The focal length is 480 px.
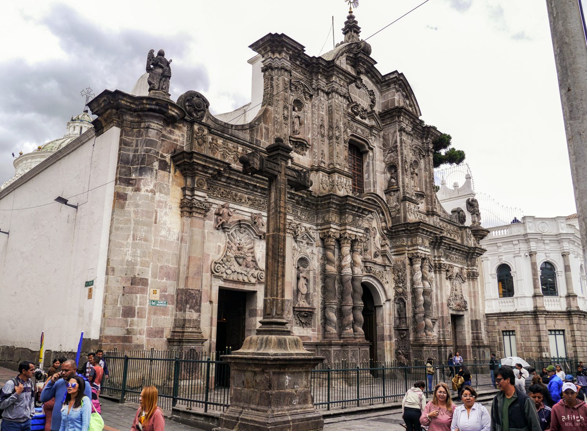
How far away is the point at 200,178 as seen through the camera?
47.2 ft

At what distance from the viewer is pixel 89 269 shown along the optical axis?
13195 mm

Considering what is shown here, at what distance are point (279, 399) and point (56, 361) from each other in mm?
3670

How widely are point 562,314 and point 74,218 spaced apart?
99.0 ft

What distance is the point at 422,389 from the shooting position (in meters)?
8.50

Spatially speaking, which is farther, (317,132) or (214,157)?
(317,132)

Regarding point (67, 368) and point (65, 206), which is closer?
point (67, 368)

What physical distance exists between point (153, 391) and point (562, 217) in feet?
112

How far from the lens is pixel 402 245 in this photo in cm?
2191

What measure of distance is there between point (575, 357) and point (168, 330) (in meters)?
26.6

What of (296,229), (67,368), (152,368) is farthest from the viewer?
(296,229)

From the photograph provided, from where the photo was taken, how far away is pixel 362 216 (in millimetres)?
19078

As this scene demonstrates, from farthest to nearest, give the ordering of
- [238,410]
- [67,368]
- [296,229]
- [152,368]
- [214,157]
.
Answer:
[296,229] > [214,157] > [152,368] > [238,410] > [67,368]

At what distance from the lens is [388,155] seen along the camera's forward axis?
23.4 m

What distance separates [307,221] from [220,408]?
9.49m

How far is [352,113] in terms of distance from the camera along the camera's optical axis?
21562 millimetres

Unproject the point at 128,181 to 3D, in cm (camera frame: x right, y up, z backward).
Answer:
(-468, 96, -1350)

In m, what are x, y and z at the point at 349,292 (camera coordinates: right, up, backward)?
(2.08, -2.87, -17.77)

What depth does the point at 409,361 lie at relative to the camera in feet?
67.7

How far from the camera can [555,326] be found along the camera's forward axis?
31.2 metres

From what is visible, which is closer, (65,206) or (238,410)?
(238,410)

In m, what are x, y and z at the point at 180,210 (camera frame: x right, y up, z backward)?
(-3.38, 0.16, -14.24)

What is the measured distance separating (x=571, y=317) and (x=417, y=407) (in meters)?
28.7
